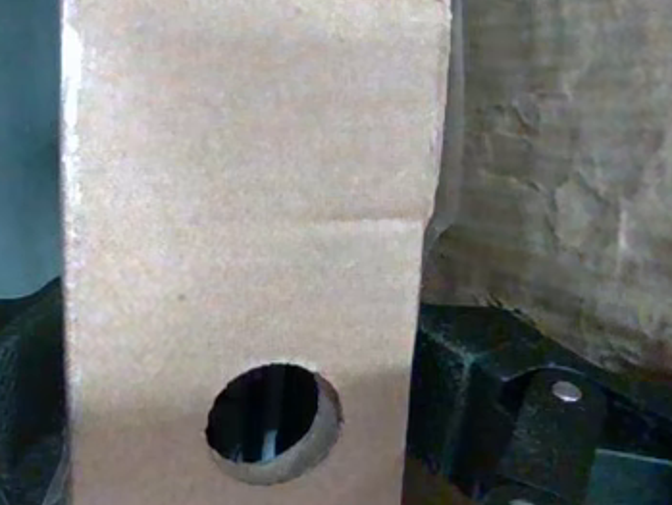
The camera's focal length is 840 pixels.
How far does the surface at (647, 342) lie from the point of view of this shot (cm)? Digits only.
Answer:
13.7
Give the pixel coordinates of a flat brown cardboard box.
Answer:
(260, 207)
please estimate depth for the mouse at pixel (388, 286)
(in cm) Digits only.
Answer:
not found
